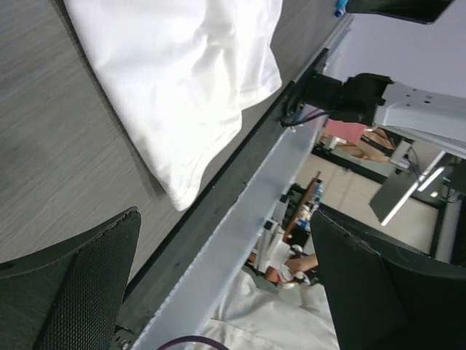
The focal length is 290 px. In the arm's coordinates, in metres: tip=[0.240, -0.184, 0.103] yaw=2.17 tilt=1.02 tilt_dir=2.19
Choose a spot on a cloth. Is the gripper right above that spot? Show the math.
Cloth: at (178, 65)
Going straight down, the gripper lands at: (102, 146)
Gap right in the picture ≈ 0.071 m
Gap up in the picture ≈ 0.024 m
Picture right, in the arm's axes = (cos(yaw), sin(yaw)) = (cos(2.17), sin(2.17)) = (-0.564, 0.826)
Picture up, in the arm's axes = (-sin(yaw), cos(yaw)) = (-0.826, -0.564)
Move = gap right · picture right + gap up · picture up = 0.071 · (-0.564, 0.826) + 0.024 · (-0.826, -0.564) = (-0.060, 0.045) m
Goal = tip + move = (0.240, -0.184) + (-0.060, 0.045) = (0.180, -0.139) m
Distance to move = √((-0.060)² + 0.045²) = 0.075 m
Lined up (within 0.02 m)? 0.075 ≥ 0.02, so no
